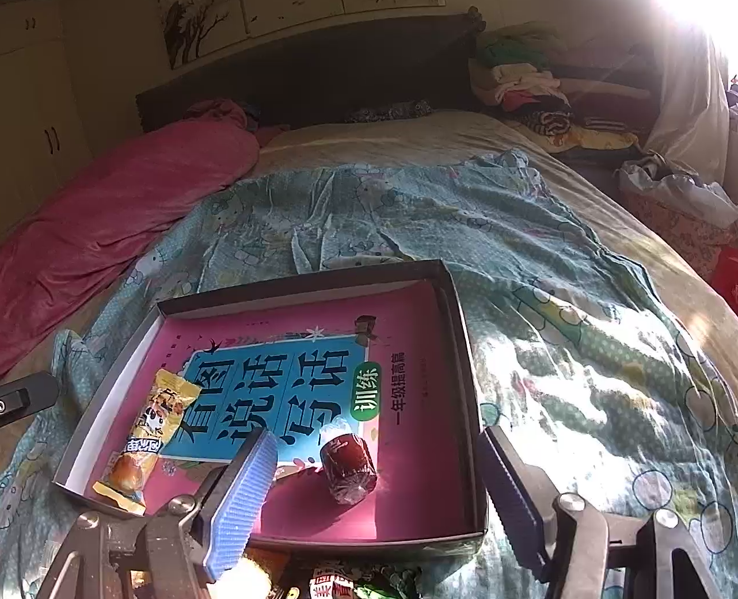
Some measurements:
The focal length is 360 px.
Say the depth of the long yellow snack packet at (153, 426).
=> Close to 21.1 cm.
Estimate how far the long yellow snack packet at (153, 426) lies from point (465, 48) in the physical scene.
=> I get 205.5 cm.
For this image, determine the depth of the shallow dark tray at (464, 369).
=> 20.6 cm, roughly.
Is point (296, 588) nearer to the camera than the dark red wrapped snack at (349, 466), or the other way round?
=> Point (296, 588) is closer.
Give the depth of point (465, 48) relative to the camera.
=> 150.1 cm from the camera.
